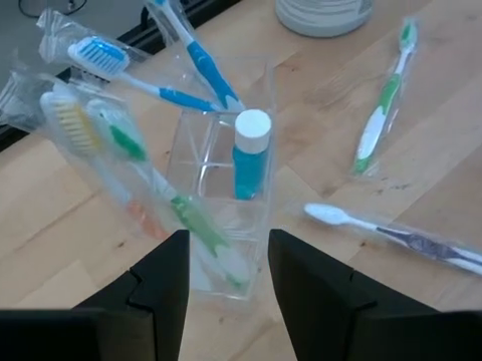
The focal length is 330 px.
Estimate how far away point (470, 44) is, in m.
0.324
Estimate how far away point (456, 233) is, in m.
0.247
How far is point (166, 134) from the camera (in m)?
0.327
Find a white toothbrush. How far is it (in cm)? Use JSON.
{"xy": [99, 56], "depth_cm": 17.4}
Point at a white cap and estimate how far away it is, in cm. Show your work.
Location: (251, 121)
Edges: (253, 109), (253, 153)
Size in the image = 153 - 109 = 44 px
Actual size ~ 2.8 cm
Depth = focal length * actual size / size in the image = 330 * 2.8 / 44 = 21.0 cm
